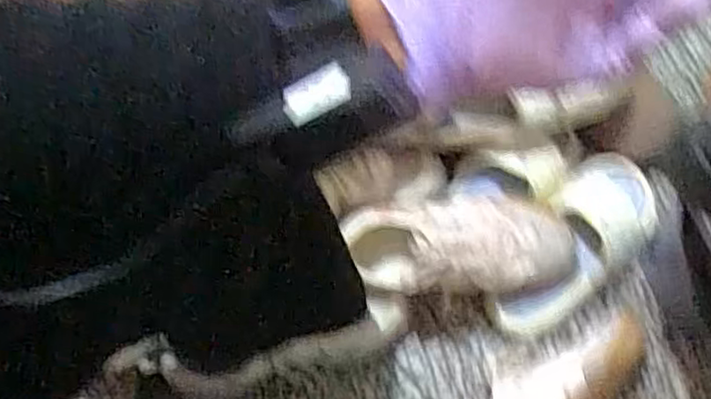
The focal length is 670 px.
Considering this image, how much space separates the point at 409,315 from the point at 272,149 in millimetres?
370

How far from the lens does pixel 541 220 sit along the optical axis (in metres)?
0.68

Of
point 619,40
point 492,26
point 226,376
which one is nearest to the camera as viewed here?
point 492,26

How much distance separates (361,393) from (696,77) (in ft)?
1.88

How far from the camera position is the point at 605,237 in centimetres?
66.8

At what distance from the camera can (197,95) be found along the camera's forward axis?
359 mm

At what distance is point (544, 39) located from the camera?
0.905ft

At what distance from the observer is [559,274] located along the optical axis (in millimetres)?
699

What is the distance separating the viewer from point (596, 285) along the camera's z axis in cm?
70.1

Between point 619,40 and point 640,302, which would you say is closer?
point 619,40

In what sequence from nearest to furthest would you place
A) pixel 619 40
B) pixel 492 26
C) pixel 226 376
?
1. pixel 492 26
2. pixel 619 40
3. pixel 226 376

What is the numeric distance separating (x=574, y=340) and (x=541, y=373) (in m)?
0.08

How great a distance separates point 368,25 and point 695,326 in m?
0.62

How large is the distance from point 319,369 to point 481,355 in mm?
180

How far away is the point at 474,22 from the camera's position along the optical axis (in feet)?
0.85

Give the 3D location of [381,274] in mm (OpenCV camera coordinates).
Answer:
(27, 76, 680)

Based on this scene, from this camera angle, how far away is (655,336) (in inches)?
28.19

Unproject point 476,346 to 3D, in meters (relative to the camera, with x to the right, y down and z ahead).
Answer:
(0.135, 0.165, 0.733)

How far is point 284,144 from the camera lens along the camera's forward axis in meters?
0.42

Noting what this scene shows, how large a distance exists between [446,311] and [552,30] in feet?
1.65

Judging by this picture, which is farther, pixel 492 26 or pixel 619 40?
pixel 619 40

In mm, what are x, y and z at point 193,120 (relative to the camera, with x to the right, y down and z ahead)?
(-86, -42, 386)
